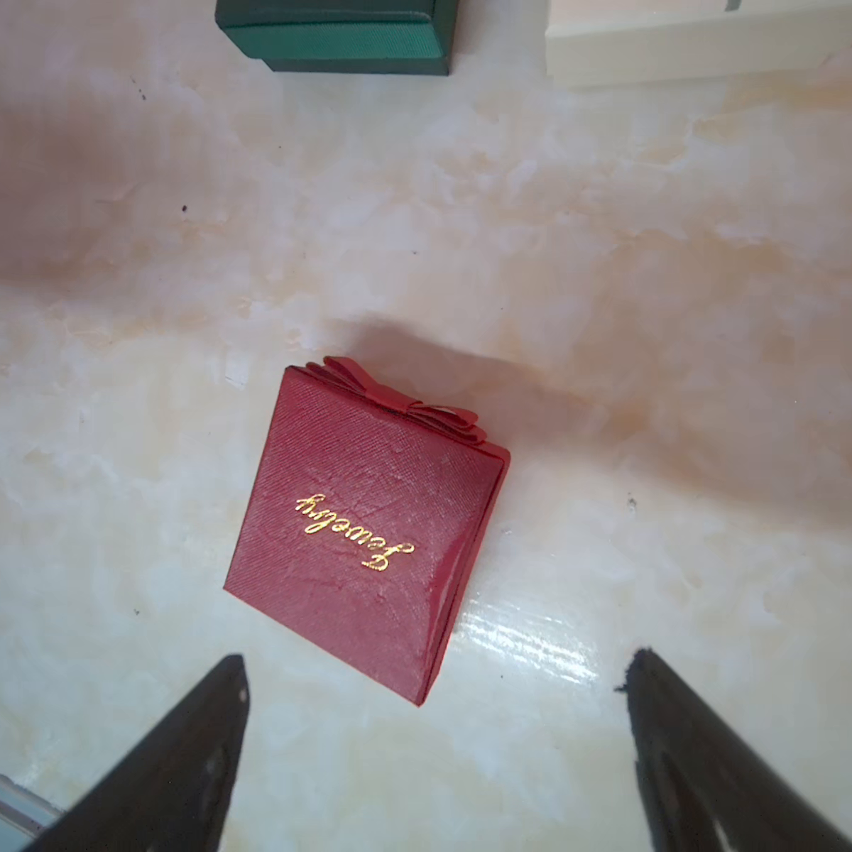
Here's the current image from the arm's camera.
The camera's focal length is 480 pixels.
Checking alignment with the dark green jewelry box near (x=348, y=37): does the arm go left or right? Left
How far does the arm still need to advance before the fingertips are even with the dark green jewelry box near (x=348, y=37)? Answer in millimetres. Around 143 millimeters
Tell me the sideways offset of the red box near (x=381, y=474) relative to the end effector. Answer in millimetres. Left 18 millimeters
my fingertips and the bow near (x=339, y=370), less than 200 millimeters apart? Yes
I need the approach-axis distance from the fingertips to the red box near (x=381, y=474). Answer in millimetres. Around 67 millimeters
